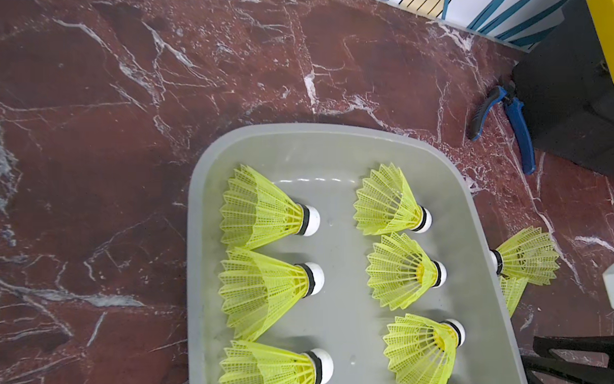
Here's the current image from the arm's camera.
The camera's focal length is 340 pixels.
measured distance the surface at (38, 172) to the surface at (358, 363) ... 28 centimetres
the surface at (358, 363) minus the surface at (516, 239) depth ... -8 centimetres
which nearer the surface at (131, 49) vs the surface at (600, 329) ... the surface at (131, 49)
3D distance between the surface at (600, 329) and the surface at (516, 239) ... 20 centimetres
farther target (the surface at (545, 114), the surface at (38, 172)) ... the surface at (545, 114)
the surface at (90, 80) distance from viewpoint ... 31 centimetres
